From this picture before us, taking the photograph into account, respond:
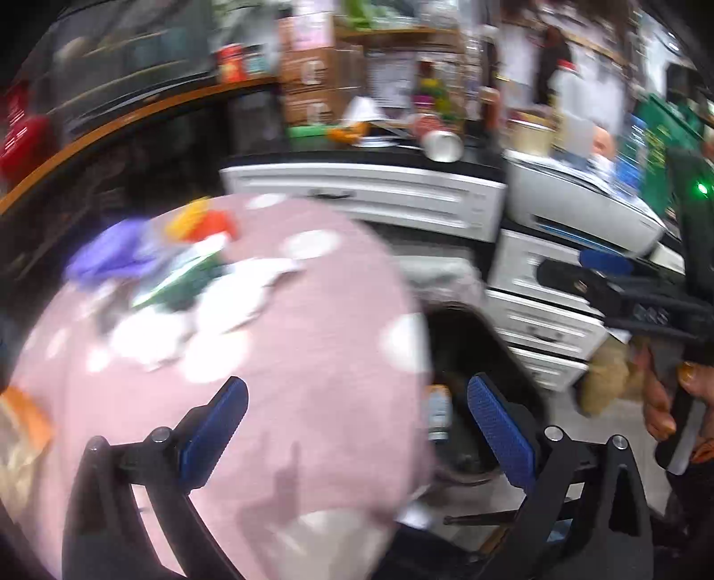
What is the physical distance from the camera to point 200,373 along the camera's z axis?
213 millimetres

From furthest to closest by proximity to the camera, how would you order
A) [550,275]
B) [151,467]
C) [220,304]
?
[220,304] > [550,275] > [151,467]

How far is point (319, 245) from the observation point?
0.34m

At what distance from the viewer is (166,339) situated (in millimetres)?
219

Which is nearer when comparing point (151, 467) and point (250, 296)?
point (151, 467)

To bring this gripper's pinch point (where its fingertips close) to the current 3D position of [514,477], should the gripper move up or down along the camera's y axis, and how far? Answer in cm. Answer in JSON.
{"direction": "down", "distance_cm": 1.9}

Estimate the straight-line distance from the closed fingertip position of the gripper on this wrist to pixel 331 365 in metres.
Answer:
0.09

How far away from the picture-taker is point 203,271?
0.27 m

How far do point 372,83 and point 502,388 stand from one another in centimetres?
83.7

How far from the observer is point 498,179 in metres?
0.48

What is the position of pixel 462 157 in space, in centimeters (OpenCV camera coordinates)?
(22.9, -31.1, 51.0)

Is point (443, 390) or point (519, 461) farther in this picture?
point (443, 390)

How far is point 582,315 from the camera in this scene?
1.880 ft

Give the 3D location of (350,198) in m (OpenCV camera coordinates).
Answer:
(-0.017, -0.249, 0.642)

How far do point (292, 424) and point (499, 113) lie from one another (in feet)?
2.99

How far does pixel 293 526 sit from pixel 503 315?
0.72 m

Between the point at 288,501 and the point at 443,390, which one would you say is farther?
the point at 443,390

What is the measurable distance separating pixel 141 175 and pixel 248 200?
47.38 inches

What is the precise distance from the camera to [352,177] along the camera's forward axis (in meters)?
0.60

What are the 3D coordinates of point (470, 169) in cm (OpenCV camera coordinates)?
(23.3, -27.1, 49.1)

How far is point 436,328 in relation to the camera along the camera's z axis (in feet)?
1.65

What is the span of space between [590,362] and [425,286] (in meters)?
0.69

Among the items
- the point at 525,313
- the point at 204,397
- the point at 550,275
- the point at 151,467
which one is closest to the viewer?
the point at 151,467

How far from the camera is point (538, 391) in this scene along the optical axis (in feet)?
1.10

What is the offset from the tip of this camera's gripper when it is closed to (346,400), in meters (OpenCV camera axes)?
(-0.008, 0.039, 0.063)

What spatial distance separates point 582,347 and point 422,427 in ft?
2.58

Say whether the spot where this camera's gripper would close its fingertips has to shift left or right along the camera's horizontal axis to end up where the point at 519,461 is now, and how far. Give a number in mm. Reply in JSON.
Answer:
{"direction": "right", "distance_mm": 48}
